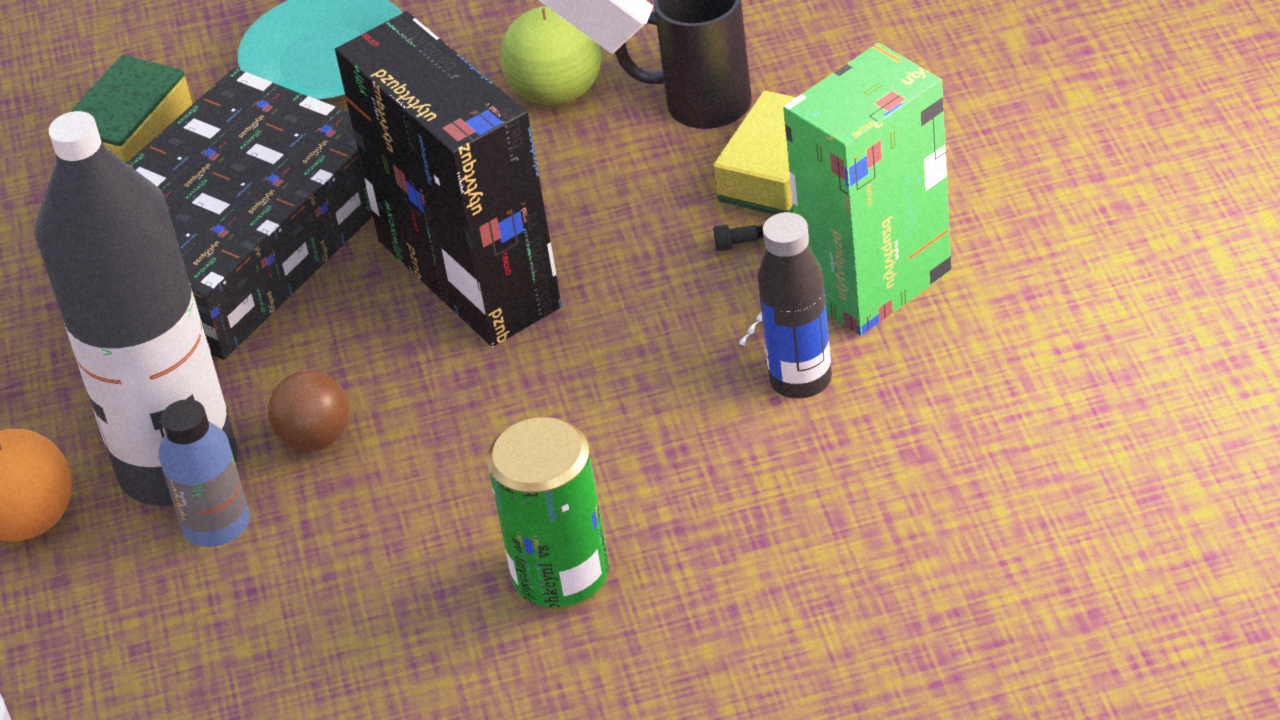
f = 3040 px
Distance of the ball at [308, 411] relative to the bottle at [124, 303]? (Unit: feet)

roughly 0.6 ft

In three-dimensional space, how far apart are the sponge at [135, 103] and the spot at pixel [1074, 243]? (Unit: feet)

roughly 2.4 ft

Is the separation between the spot at pixel [893, 374] and the camera under 4 ft? (Y/N)

N

Give me the range from the camera to the sponge at [135, 103]. (Unit: feet)

roughly 7.9 ft

Figure out whether the bottle at [124, 303] or the mug at [699, 61] is nearer the camera.

the bottle

How far is the mug at [699, 61] away from the spot at pixel [424, 209]? (Unit: feet)

roughly 0.9 ft

Estimate how far the spot at pixel [893, 374] lies from the spot at pixel [1153, 602] in the physical scene. (Unit: feet)

roughly 0.9 ft

how far apart the spot at pixel [434, 254] and the spot at pixel [227, 236]
(Unit: feet)

roughly 0.5 ft

